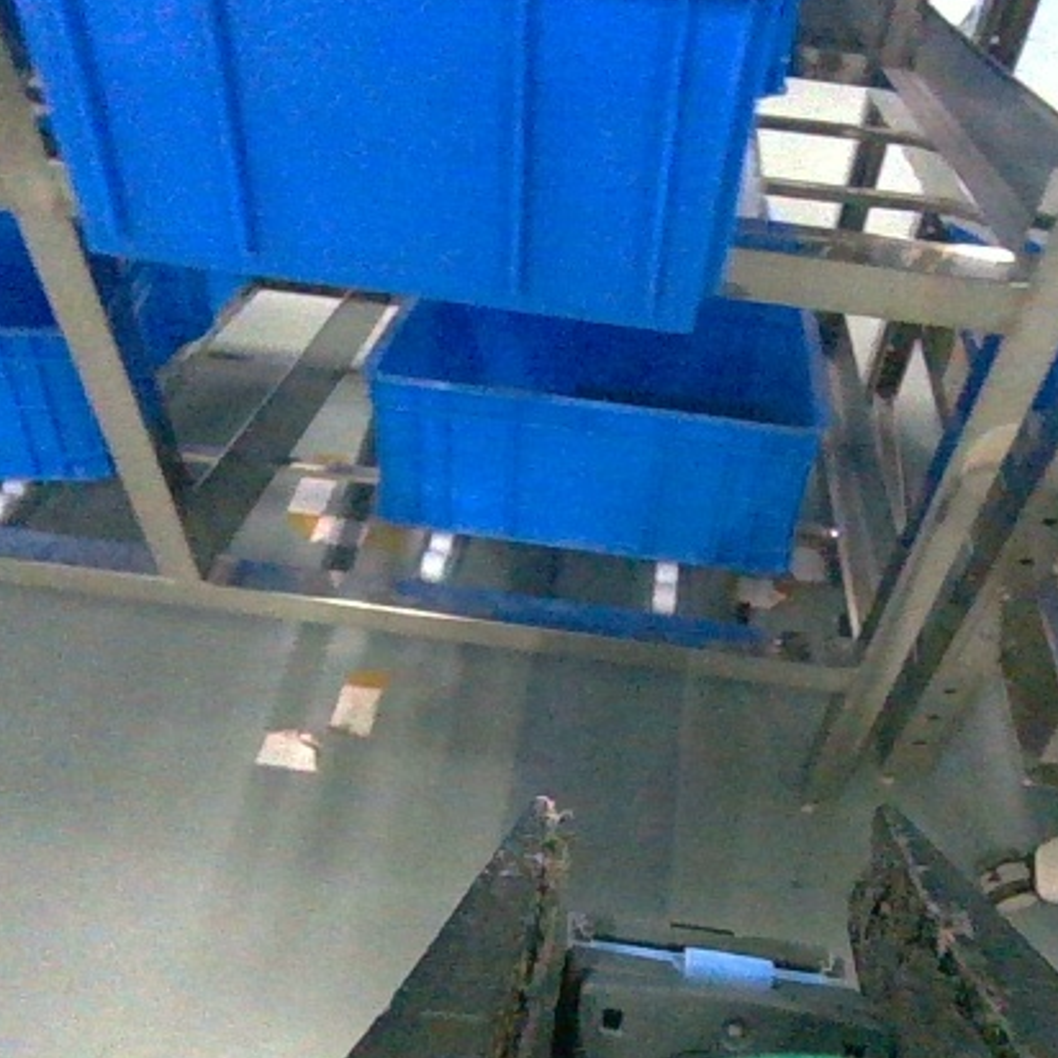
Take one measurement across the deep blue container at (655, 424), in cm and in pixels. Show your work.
Actual size: about 40.6 cm
Edges: (373, 386), (815, 446)
Apparent size = sqrt((815 - 373)^2 + (446 - 386)^2) = 446 px
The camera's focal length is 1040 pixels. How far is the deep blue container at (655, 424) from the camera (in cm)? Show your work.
Depth = focal length * actual size / apparent size = 1040 * 40.6 / 446 = 94.7 cm
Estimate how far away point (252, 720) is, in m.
1.196
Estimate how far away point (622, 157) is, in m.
0.460
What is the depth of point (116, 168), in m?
0.492
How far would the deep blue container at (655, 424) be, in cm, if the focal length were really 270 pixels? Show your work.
Depth = focal length * actual size / apparent size = 270 * 40.6 / 446 = 24.6 cm
